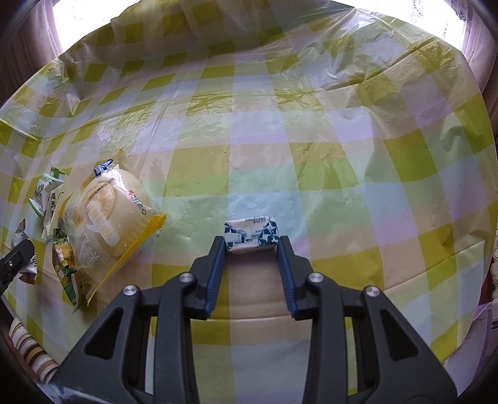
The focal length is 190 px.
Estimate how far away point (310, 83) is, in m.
0.236
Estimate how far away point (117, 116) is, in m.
0.226
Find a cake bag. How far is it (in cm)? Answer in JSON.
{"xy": [109, 218], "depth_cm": 9.8}
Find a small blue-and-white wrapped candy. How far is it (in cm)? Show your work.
Location: (251, 235)
Edges: (224, 237), (277, 229)
Size in the image = sqrt((277 - 224)**2 + (237 - 229)**2) = 54 px
True size ~ 3.4 cm
Distance = focal length * true size / size in the image = 190 * 3.4 / 54 = 12.0 cm
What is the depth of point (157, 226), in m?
0.115
